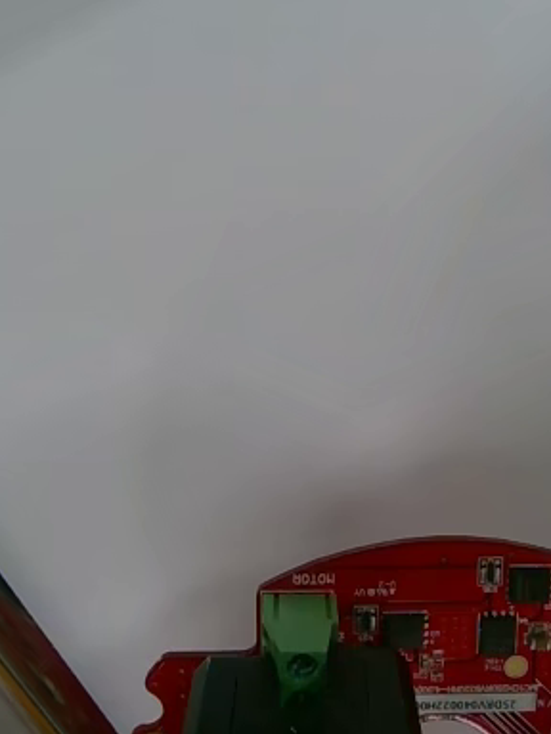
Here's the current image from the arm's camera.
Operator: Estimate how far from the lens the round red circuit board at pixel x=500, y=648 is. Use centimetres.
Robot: 12.1 cm
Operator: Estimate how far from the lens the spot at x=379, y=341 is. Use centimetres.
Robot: 14.2 cm
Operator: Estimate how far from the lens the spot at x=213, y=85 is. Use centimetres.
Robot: 13.0 cm
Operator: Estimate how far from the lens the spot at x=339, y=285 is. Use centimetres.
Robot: 13.9 cm
